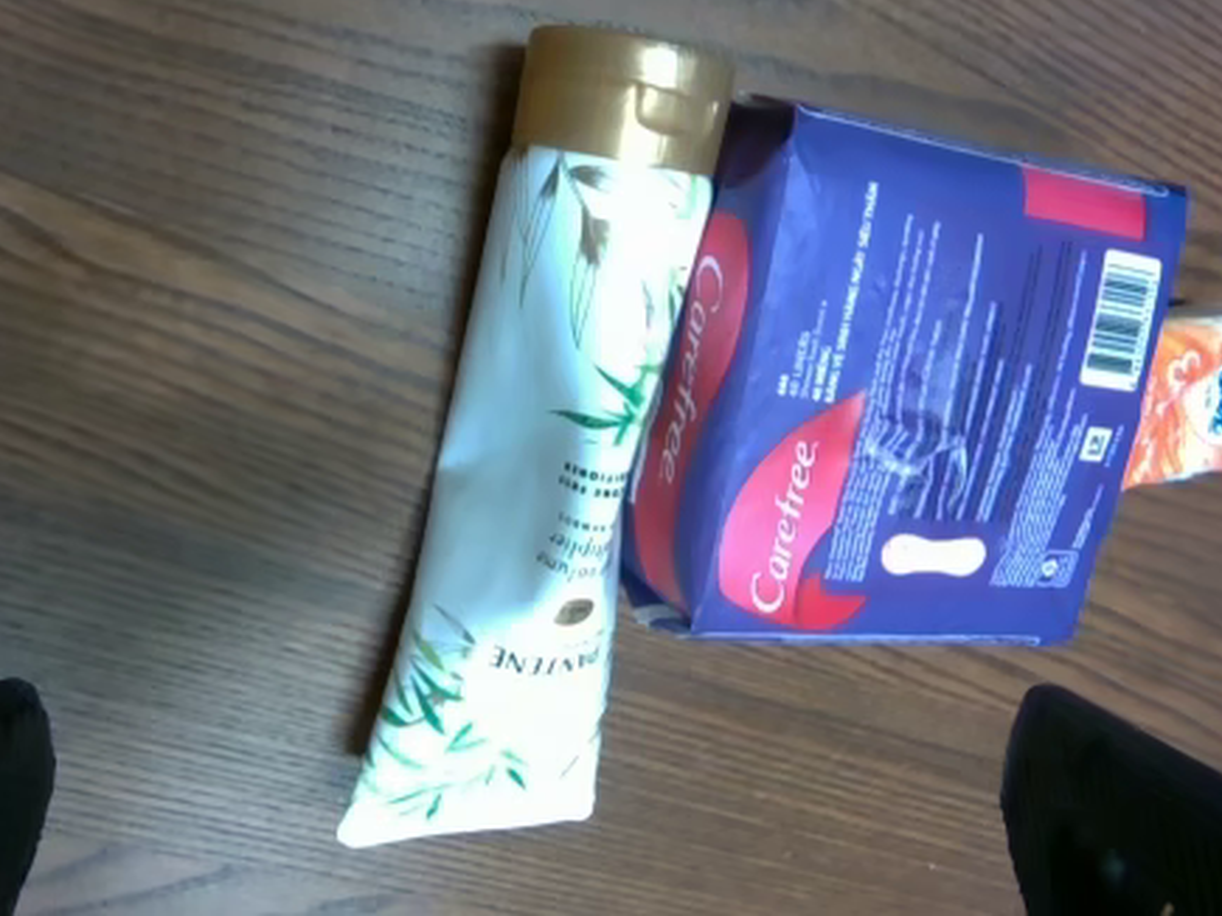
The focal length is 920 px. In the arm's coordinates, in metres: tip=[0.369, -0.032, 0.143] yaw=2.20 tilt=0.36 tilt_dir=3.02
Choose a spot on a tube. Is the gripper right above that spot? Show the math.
Tube: pixel (484, 746)
Where the gripper would land: (370, 432)
Error right in the picture ≈ 0.024 m
Error up in the picture ≈ -0.076 m
Picture right, in the arm's axes = (cos(yaw), sin(yaw)) = (cos(2.20), sin(2.20)) = (-0.589, 0.808)
Picture up, in the arm's axes = (-sin(yaw), cos(yaw)) = (-0.808, -0.589)
Move = error right × picture right + error up × picture up = 0.024 × (-0.589, 0.808) + (-0.076) × (-0.808, -0.589) = (0.047, 0.064) m
New position = tip + move = (0.369, -0.032) + (0.047, 0.064) = (0.416, 0.032) m
Length of the move = √(0.047² + 0.064²) = 0.079 m
Lined up (within 0.02 m)? 0.079 ≥ 0.02, so no
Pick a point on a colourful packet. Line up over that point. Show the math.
Colourful packet: pixel (1214, 344)
Where the gripper would land: (370, 432)
Error right in the picture ≈ 0.239 m
Error up in the picture ≈ 0.023 m
Picture right, in the arm's axes = (cos(yaw), sin(yaw)) = (cos(2.20), sin(2.20)) = (-0.589, 0.808)
Picture up, in the arm's axes = (-sin(yaw), cos(yaw)) = (-0.808, -0.589)
Move = error right × picture right + error up × picture up = 0.239 × (-0.589, 0.808) + 0.023 × (-0.808, -0.589) = (-0.159, 0.180) m
New position = tip + move = (0.369, -0.032) + (-0.159, 0.180) = (0.210, 0.148) m
Length of the move = √((-0.159)² + 0.180²) = 0.240 m
Lined up before moving (within 0.02 m)? 0.240 ≥ 0.02, so no
